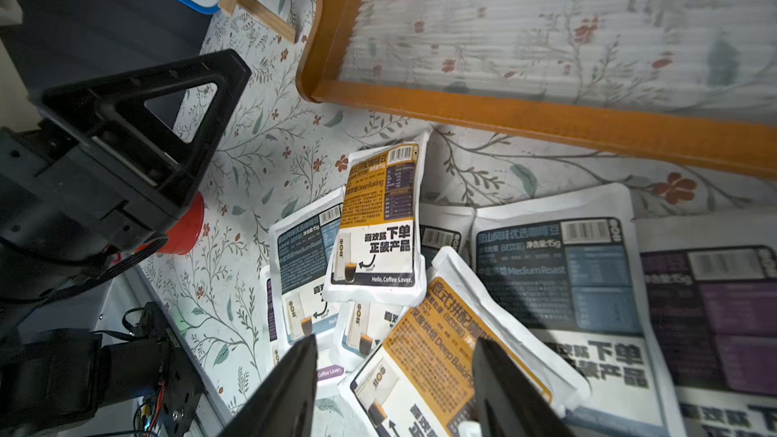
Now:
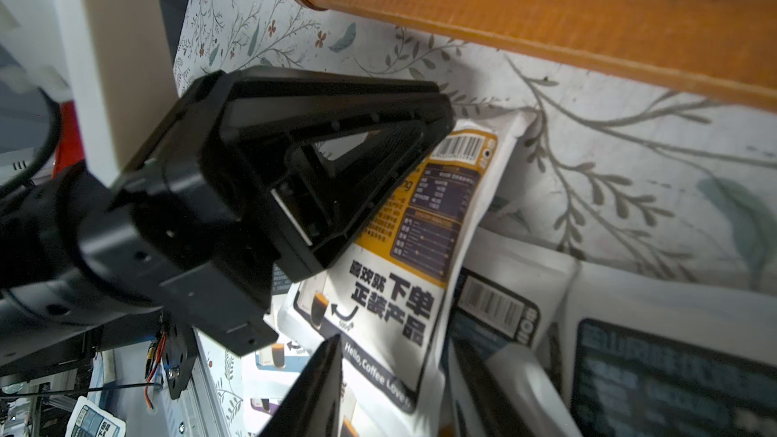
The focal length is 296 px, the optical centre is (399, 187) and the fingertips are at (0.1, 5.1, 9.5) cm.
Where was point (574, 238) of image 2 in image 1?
[471, 201]
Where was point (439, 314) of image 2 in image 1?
[414, 231]
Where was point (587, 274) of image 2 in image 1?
[479, 213]
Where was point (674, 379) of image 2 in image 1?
[509, 241]
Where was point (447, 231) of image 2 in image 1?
[407, 193]
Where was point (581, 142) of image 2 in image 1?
[467, 159]
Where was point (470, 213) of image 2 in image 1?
[415, 182]
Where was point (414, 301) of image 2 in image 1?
[402, 233]
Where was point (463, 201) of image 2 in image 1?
[410, 177]
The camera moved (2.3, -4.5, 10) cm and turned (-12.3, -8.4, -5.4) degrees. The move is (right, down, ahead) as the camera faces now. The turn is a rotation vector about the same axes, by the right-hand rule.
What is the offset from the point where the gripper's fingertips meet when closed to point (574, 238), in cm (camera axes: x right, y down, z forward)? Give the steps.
Same point in image 1: (471, 201)
Lens distortion: small
With the camera's turn undone = (471, 201) rotated by (12.3, 8.4, 5.4) degrees = (522, 145)
Parallax in y = 145 - 238 = -93 px
Pixels from centre = 145 - 187 = -42 px
Depth = (focal length * move down - pixels from centre * move ahead) / parallax = (296 * (-4.5) - (-42) * 10) / (-93) = (-1332 - (-420)) / (-93) = -912 / (-93) = 9.8 cm
Right of the camera = (x - centre x) * depth / focal length = (574 - 399) * 9.8 / 296 = 5.8 cm
Down from the camera = (y - centre y) * depth / focal length = (238 - 187) * 9.8 / 296 = 1.7 cm
From the fingertips = (right, down, depth) - fingertips = (5.8, 1.7, 9.8) - (0.1, 5.1, 9.5) = (5.7, -3.4, 0.3) cm
Between the fingers? no
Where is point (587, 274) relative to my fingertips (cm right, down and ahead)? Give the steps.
Same point in image 1: (479, 213)
Lens distortion: small
With the camera's turn undone = (479, 213) rotated by (12.3, 8.4, 5.4) degrees = (528, 159)
Parallax in y = 159 - 274 = -115 px
Pixels from centre = 159 - 187 = -28 px
Depth = (focal length * move down - pixels from centre * move ahead) / parallax = (296 * (-4.5) - (-28) * 10) / (-115) = (-1332 - (-280)) / (-115) = -1052 / (-115) = 9.1 cm
Right of the camera ~ 5.8 cm
Down from the camera ~ 2.5 cm
From the fingertips = (right, down, depth) - fingertips = (5.8, 2.5, 9.1) - (0.1, 5.1, 9.5) = (5.7, -2.6, -0.4) cm
Between the fingers? no
